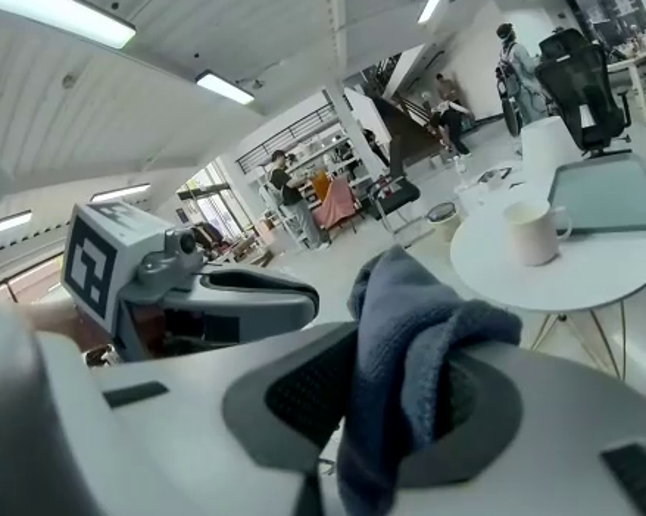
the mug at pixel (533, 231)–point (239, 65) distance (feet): 10.9
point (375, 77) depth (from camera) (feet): 14.1
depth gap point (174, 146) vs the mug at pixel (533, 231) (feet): 9.3
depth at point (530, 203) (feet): 0.8
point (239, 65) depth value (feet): 7.1
